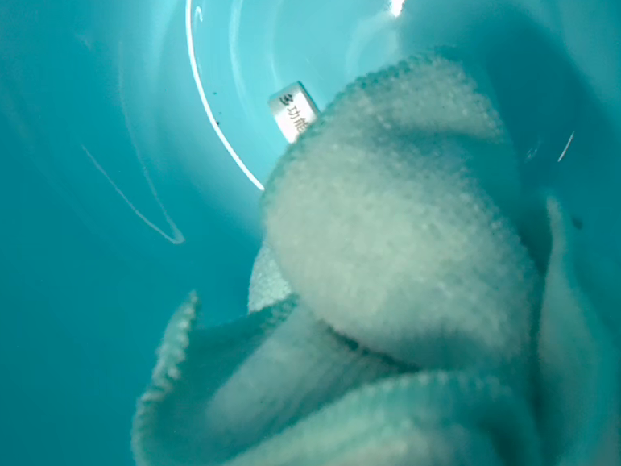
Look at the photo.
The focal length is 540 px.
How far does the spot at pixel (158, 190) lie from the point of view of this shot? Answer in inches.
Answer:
6.5 inches
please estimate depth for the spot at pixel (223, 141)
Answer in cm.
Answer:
16.4 centimetres
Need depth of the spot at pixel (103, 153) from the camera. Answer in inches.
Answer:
6.3 inches
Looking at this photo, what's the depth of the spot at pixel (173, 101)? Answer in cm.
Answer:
16.0 centimetres
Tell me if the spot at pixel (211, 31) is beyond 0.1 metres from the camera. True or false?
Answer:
true
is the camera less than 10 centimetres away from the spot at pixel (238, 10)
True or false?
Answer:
false
